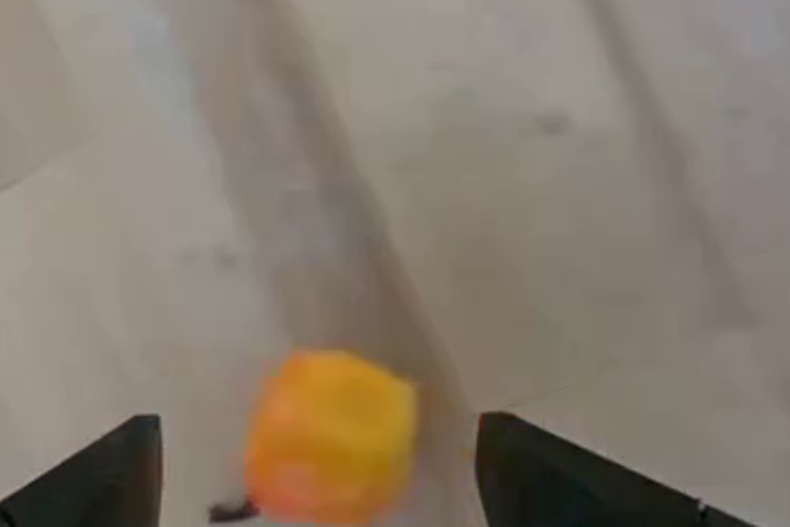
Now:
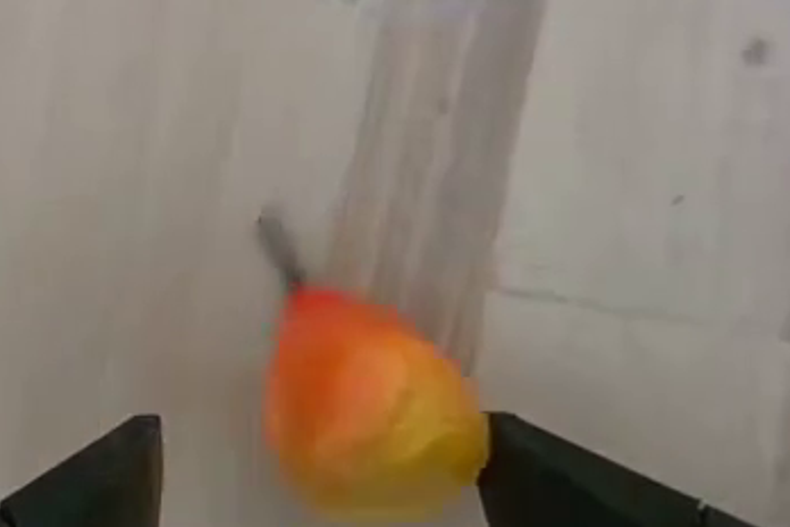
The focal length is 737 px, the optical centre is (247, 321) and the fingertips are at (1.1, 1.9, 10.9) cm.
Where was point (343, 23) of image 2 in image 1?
[239, 286]
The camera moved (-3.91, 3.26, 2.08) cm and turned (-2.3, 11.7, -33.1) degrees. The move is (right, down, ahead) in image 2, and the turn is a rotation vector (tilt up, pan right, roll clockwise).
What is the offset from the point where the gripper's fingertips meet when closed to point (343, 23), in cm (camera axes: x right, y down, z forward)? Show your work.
Match in image 1: (239, 286)
Lens distortion: small
Corrected for the turn = (239, 286) rotated by (2.3, -11.7, 33.1) degrees = (124, 215)
Disparity in x = 124 - 343 = -219 px
Pixels from centre = 124 - 247 = -123 px
Depth = (focal length · move right - pixels from centre · move ahead) / disparity = (737 · (-3.91) - (-123) · 2.08) / (-219) = (-2881.67 - (-255.84)) / (-219) = -2625.83 / (-219) = 12.0 cm
Right of the camera = (x - centre x) · depth / focal length = (343 - 247) · 12.0 / 737 = 1.6 cm
Down from the camera = (y - centre y) · depth / focal length = (23 - 321) · 12.0 / 737 = -4.9 cm
From the fingertips = (right, down, depth) - fingertips = (1.6, -4.9, 12.0) - (1.1, 1.9, 10.9) = (0.5, -6.8, 1.1) cm
Between the fingers? no
